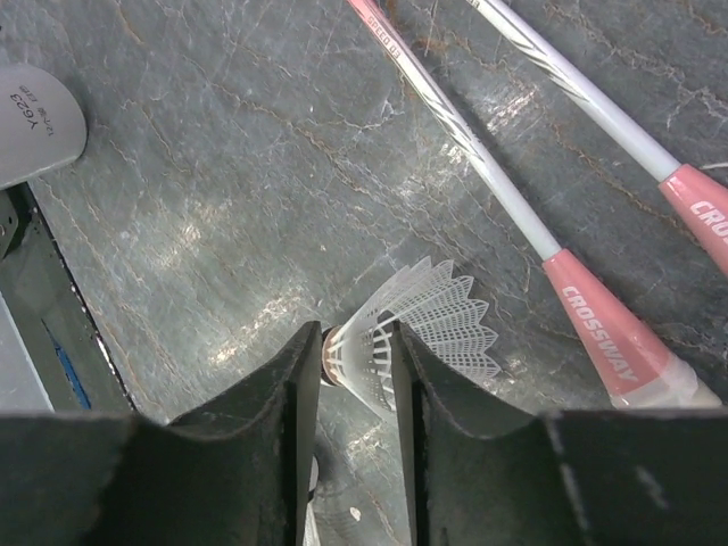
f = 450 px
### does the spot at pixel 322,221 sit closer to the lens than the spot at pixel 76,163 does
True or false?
true

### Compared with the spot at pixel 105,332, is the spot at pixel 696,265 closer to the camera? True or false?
true

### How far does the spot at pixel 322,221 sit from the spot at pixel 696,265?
It comes to 142 millimeters.

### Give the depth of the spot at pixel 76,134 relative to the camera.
Roughly 295 millimeters.

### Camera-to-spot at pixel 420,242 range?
182 millimeters or so.

